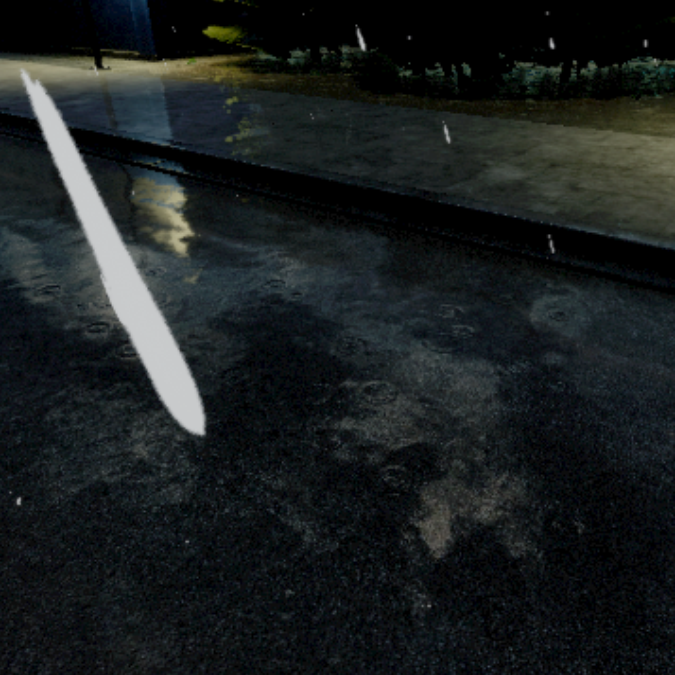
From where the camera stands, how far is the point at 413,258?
6.46 meters

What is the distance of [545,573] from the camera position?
2.88 m

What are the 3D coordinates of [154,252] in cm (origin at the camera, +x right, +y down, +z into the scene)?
(-198, -91, 683)

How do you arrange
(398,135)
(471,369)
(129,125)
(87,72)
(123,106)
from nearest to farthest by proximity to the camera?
(471,369) → (398,135) → (129,125) → (123,106) → (87,72)

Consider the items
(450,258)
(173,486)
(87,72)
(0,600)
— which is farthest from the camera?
(87,72)

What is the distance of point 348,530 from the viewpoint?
3197 millimetres

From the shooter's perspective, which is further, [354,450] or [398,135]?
[398,135]

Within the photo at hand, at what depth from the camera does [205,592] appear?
9.54ft

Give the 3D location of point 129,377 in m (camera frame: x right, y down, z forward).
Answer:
(-1.53, 0.31, 4.62)

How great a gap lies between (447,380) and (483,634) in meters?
2.05

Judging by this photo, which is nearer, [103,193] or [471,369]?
[471,369]

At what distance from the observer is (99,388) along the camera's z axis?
177 inches

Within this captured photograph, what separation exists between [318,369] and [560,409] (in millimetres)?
1781

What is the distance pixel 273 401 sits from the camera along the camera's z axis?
4263mm

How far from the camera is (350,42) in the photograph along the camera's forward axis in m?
21.3

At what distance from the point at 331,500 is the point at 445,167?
6.43 meters

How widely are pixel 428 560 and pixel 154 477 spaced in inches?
66.9

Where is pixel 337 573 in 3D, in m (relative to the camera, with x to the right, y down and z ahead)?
(0.01, 1.18, 2.96)

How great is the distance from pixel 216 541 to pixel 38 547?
3.01 feet

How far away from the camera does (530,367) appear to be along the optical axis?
4.51 m

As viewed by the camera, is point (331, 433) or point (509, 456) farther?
point (331, 433)

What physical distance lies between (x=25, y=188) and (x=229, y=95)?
6946mm

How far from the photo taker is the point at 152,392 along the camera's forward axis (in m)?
4.43
